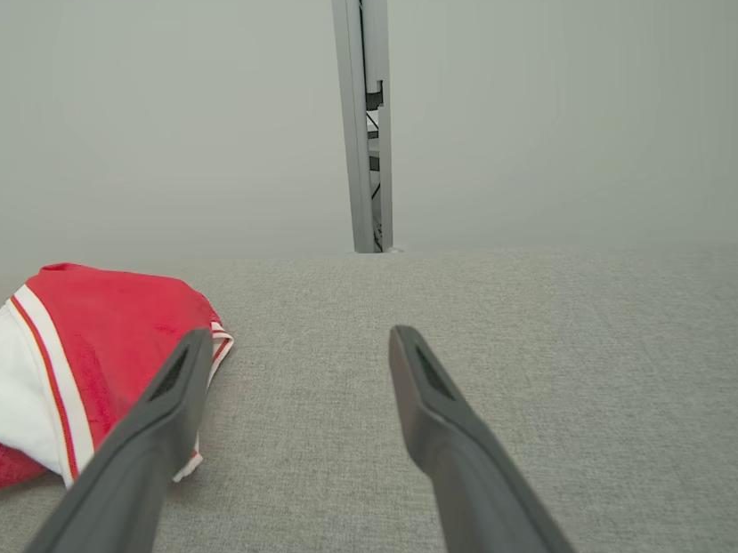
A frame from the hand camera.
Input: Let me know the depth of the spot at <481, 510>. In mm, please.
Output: ~67 millimetres
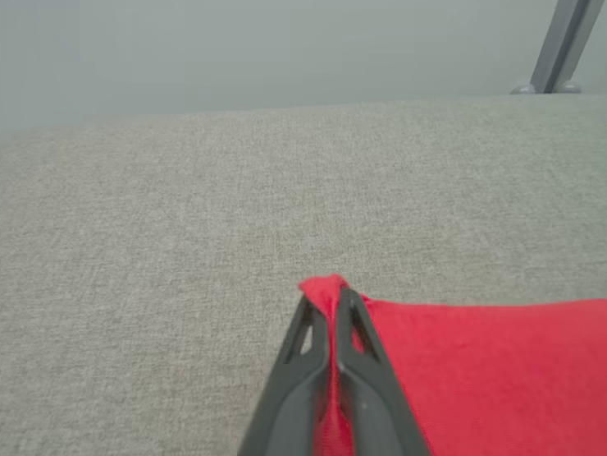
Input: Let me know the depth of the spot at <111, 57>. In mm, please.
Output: ~546 millimetres
